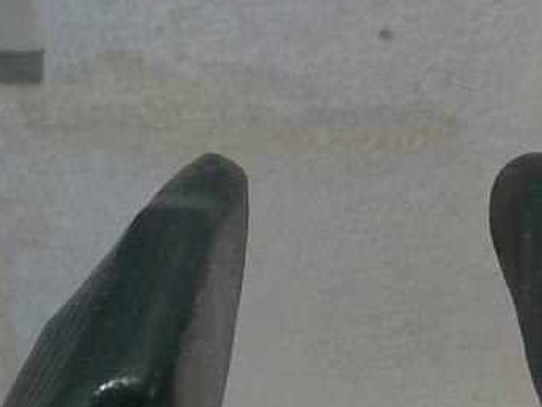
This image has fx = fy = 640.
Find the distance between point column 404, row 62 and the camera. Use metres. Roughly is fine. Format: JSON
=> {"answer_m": 0.15}
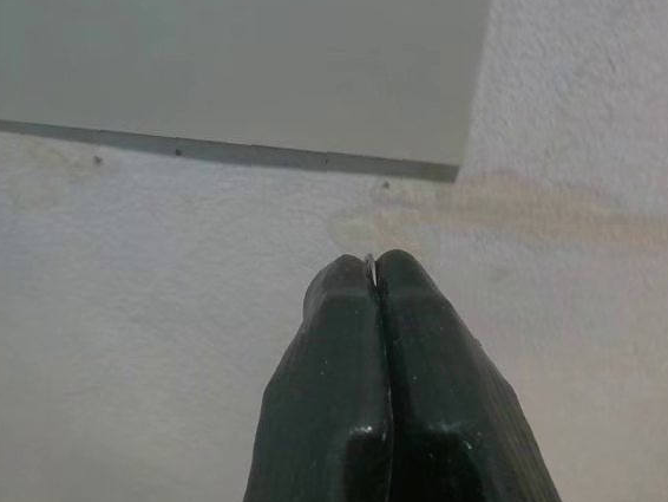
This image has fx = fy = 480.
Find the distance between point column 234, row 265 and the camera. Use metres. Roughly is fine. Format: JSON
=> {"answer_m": 0.26}
